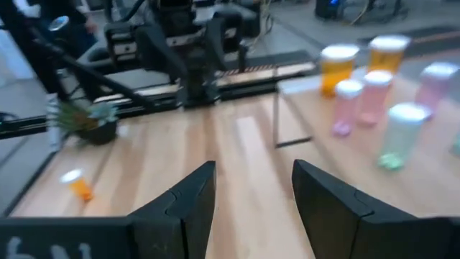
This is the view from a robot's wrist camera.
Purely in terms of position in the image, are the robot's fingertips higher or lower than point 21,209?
In the image, the robot's fingertips appear higher than point 21,209.
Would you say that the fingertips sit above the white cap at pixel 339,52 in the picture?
No.
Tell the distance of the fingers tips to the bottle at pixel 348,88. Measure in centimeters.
Looks like 18.7 cm.
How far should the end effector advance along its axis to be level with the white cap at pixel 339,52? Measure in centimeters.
Around 24.3 cm forward.
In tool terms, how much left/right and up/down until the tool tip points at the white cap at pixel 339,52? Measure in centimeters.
Approximately 13.6 cm right and 4.4 cm up.
